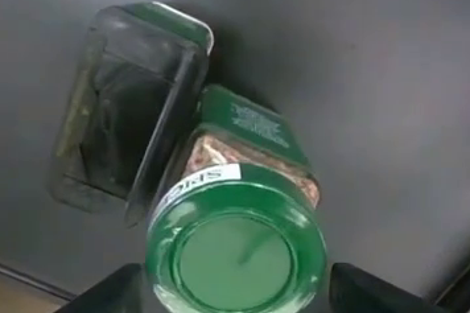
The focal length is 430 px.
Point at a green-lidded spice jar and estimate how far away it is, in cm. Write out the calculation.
Location: (236, 247)
Opposite edges: (168, 190), (325, 255)
Apparent size = sqrt((325 - 168)^2 + (255 - 190)^2) = 170 px
Real size: about 4.0 cm
Distance = focal length * real size / apparent size = 430 * 4.0 / 170 = 10.1 cm
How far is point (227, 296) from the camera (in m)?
0.104
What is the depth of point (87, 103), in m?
0.112
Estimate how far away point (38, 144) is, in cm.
20.8
